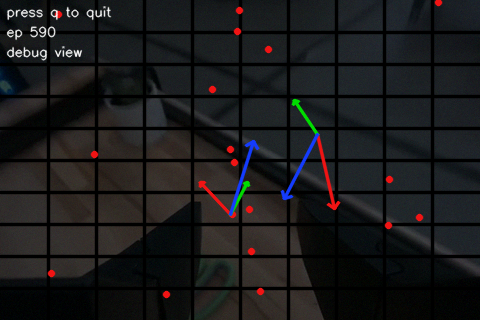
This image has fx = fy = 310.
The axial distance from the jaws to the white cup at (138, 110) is 13.2 inches.
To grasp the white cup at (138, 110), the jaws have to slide left.
